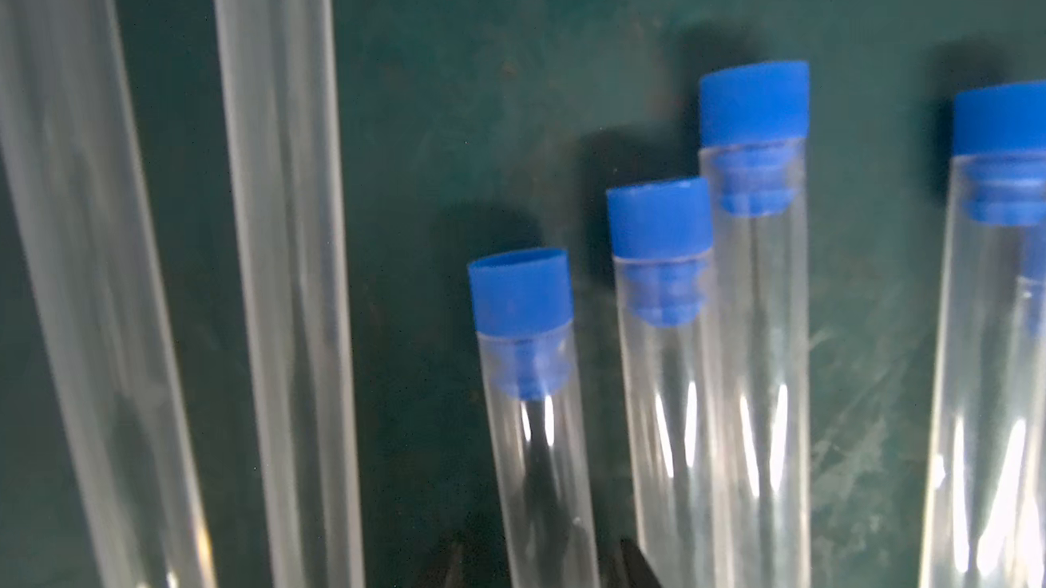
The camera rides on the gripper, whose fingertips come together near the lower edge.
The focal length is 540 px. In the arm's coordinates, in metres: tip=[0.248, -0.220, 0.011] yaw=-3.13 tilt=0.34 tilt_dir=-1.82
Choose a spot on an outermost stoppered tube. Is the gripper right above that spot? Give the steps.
Outermost stoppered tube: pixel (535, 445)
Going straight down, the gripper lands at: (536, 583)
Gap right in the picture ≈ -0.001 m
Gap up in the picture ≈ 0.027 m
Picture right, in the arm's axes = (cos(yaw), sin(yaw)) = (cos(-3.13), sin(-3.13)) = (-1.000, -0.012)
Picture up, in the arm's axes = (-sin(yaw), cos(yaw)) = (0.012, -1.000)
Move = gap right * picture right + gap up * picture up = -0.001 * (-1.000, -0.012) + 0.027 * (0.012, -1.000) = (0.001, -0.027) m
Goal = tip + move = (0.248, -0.220) + (0.001, -0.027) = (0.249, -0.247) m
Length of the move = sqrt(0.001^2 + (-0.027)^2) = 0.027 m
Lined up (within 0.02 m)? 0.027 >= 0.02, so no
